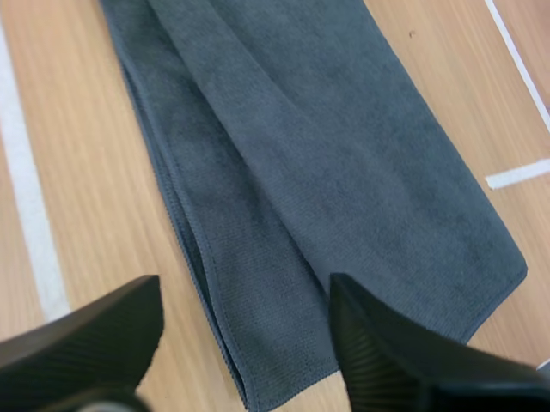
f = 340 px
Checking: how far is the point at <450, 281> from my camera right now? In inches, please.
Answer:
9.3 in.
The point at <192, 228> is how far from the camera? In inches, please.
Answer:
7.7 in.
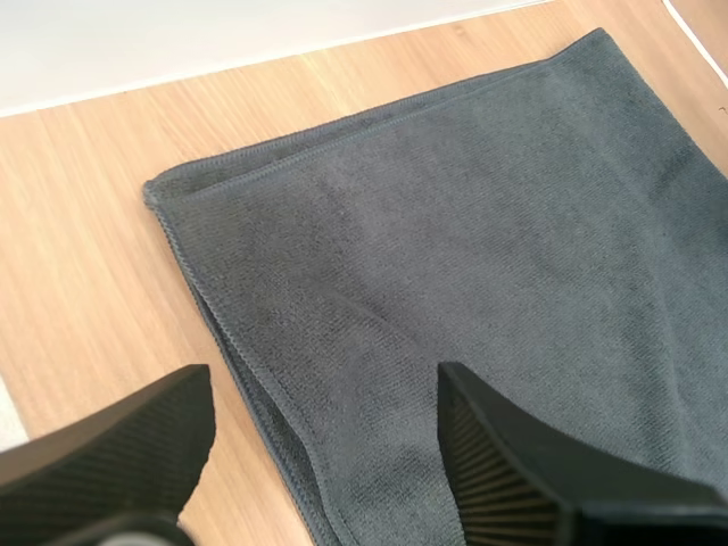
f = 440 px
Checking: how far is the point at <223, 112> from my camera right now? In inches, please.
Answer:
9.4 in.
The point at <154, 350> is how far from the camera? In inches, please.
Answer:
7.6 in.
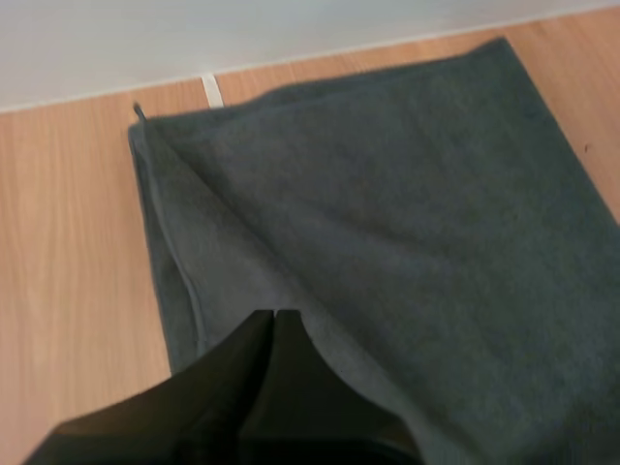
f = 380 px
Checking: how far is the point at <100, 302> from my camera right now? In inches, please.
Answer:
10.5 in.
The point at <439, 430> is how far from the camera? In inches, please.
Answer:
10.3 in.
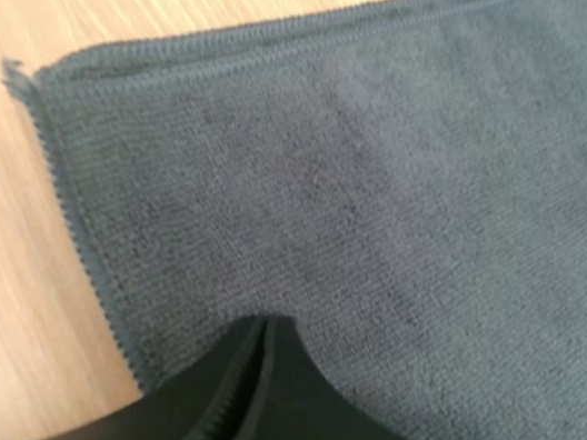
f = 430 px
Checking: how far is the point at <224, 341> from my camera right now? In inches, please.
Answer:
4.0 in.
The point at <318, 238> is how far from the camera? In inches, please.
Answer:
5.2 in.
